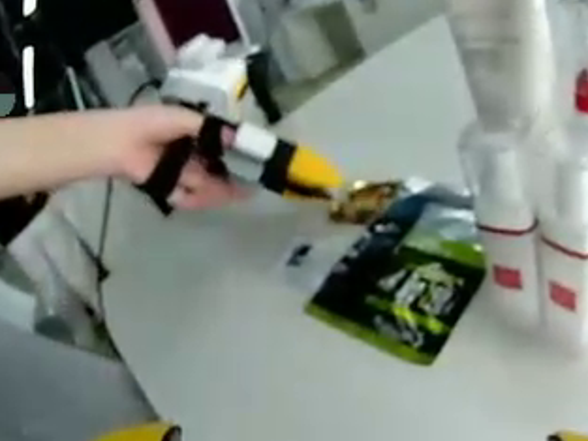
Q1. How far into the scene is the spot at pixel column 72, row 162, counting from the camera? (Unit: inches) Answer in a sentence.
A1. In this image, the depth of the spot at pixel column 72, row 162 is roughly 11.7 inches.

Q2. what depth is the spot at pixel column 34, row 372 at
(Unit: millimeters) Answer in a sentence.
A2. The distance between the lens and the spot at pixel column 34, row 372 is 269 millimeters.

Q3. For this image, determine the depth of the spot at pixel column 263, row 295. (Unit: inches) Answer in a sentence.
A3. The camera is separated from the spot at pixel column 263, row 295 by 12.9 inches.

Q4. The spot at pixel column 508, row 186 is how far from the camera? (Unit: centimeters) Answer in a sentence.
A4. Along the camera's viewing axis, the spot at pixel column 508, row 186 is 13.8 centimeters out.

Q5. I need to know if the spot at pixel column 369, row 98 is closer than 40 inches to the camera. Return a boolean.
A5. true

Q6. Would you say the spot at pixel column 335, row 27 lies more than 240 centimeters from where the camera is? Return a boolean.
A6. true

